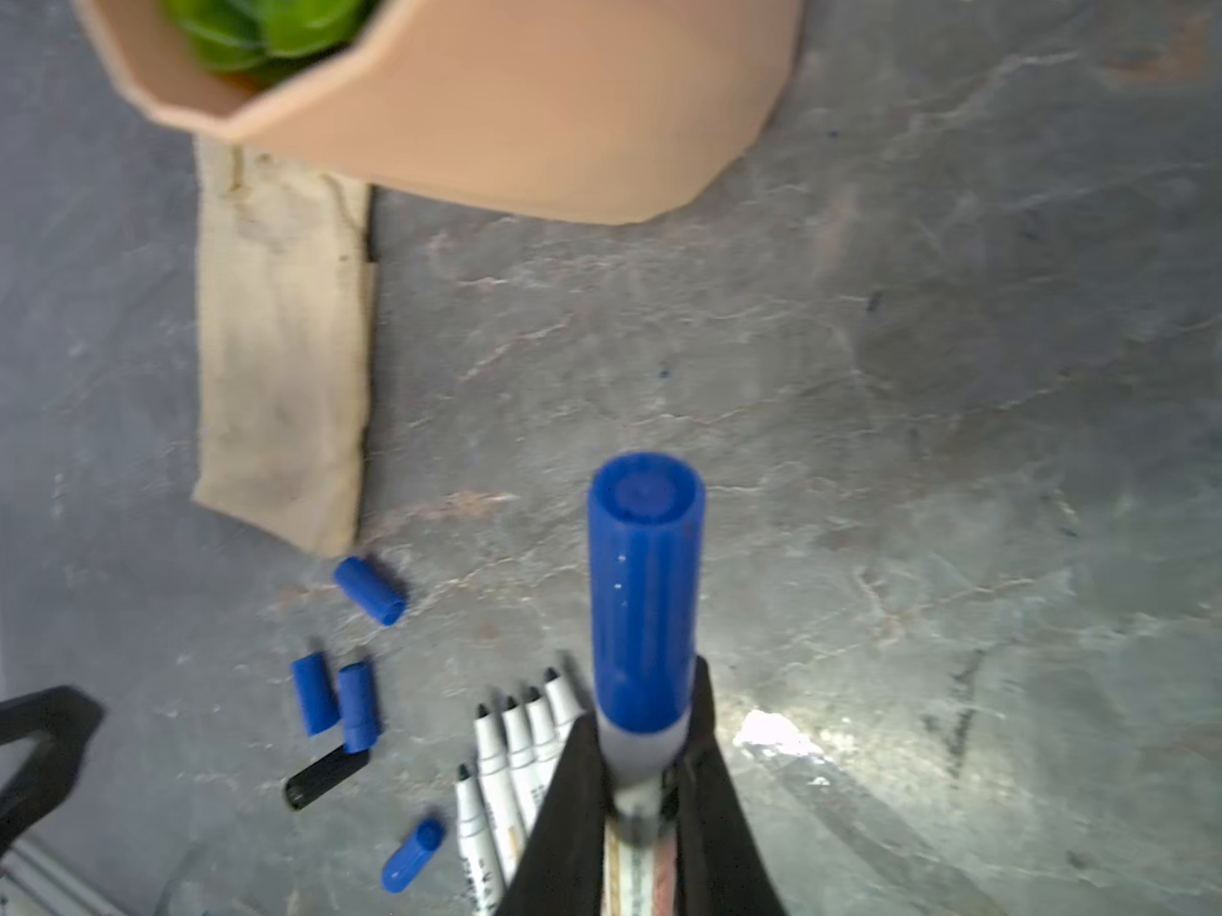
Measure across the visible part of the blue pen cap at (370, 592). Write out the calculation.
True size ≈ 3.7 cm
Edges: (340, 563), (398, 619)
Apparent size = √((398 − 340)² + (619 − 563)²) = 81 px
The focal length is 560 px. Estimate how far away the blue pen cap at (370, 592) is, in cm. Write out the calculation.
Depth = focal length × true size / apparent size = 560 × 3.7 / 81 = 25.6 cm
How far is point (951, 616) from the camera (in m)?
0.152
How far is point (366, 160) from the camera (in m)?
0.096
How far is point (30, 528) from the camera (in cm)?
44.9
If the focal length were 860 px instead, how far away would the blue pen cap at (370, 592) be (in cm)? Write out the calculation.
Depth = focal length × true size / apparent size = 860 × 3.7 / 81 = 39.3 cm
